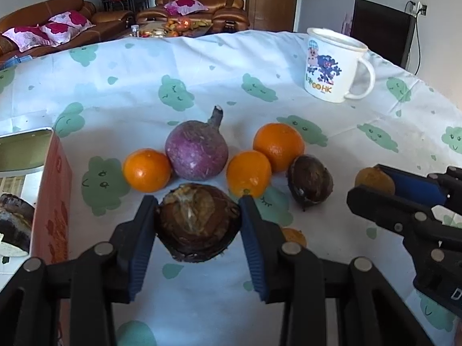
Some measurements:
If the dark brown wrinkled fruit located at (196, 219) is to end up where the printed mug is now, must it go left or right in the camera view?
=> right
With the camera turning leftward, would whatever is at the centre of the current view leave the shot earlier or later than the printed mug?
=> later
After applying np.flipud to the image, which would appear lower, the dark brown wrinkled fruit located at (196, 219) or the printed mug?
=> the printed mug
